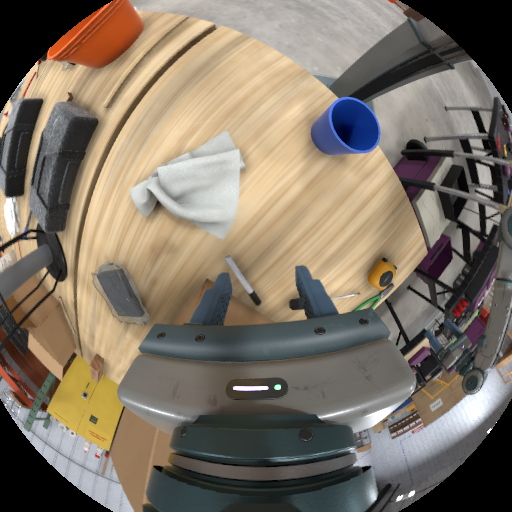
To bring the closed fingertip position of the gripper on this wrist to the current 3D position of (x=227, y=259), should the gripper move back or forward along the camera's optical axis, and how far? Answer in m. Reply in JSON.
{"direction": "forward", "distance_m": 0.190}

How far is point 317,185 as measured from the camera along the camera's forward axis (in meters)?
0.304

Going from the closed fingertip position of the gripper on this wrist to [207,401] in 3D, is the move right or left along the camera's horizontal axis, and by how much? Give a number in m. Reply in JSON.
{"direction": "left", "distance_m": 0.021}

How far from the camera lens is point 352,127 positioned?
0.224 metres

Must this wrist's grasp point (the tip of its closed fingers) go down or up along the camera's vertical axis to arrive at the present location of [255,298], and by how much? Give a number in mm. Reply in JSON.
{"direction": "down", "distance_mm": 76}

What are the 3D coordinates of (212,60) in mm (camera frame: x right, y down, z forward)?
(-85, -384, 184)

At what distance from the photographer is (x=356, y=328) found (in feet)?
0.199

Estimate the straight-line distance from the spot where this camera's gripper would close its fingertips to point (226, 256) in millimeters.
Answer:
210

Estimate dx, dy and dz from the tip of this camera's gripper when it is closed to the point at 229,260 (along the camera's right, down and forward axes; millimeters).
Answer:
(-60, -12, 191)

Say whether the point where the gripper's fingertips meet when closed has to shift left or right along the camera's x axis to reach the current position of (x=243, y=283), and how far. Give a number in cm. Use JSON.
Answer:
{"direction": "left", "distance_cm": 3.3}

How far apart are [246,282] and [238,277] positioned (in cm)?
2.2

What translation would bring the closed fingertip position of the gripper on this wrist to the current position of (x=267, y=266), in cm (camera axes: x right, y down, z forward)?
(1.8, 0.1, 21.4)

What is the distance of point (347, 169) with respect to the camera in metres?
0.288

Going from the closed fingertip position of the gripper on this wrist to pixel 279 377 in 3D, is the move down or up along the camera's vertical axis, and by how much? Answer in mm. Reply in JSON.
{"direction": "down", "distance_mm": 18}

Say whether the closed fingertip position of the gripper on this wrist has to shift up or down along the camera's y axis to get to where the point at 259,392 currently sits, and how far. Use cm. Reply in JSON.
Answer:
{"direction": "down", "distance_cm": 2.0}

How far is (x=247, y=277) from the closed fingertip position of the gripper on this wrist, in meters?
0.228

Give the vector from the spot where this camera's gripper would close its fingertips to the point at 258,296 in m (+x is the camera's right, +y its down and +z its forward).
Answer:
(-0.001, 0.075, 0.248)

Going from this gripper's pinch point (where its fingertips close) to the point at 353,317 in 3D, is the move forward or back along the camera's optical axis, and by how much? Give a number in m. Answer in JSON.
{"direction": "back", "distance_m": 0.095}

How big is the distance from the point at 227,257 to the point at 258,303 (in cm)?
13.3
